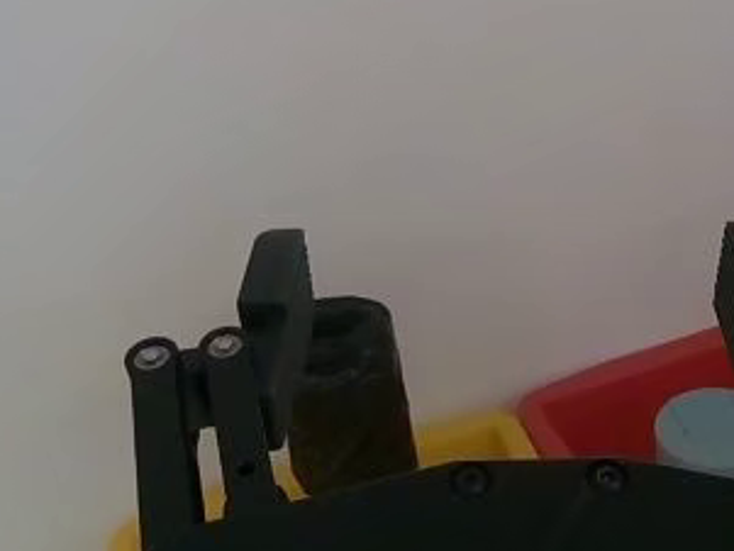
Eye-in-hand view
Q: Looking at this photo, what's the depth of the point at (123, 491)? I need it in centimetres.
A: 44.7 centimetres
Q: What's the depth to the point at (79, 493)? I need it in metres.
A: 0.442 metres
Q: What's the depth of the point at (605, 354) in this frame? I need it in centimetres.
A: 47.3 centimetres
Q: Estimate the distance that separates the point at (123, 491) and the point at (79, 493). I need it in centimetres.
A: 1.8 centimetres
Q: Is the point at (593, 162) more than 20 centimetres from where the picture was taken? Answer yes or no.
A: yes
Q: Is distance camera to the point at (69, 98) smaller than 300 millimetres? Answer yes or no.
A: no
